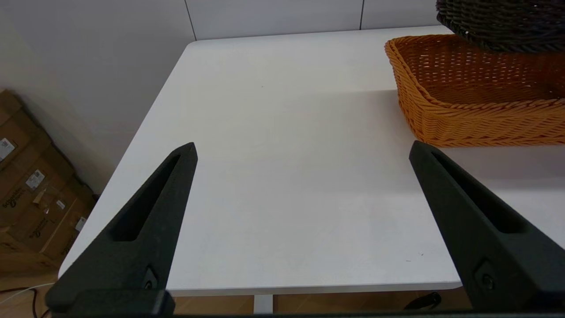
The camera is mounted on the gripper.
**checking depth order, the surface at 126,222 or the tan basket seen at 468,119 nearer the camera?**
surface at 126,222

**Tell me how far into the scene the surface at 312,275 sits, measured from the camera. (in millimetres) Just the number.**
276

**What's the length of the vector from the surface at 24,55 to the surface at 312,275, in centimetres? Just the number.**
91.3

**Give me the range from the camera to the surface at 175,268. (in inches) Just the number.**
11.3

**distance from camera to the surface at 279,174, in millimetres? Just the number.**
371

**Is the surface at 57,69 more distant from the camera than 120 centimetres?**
No.

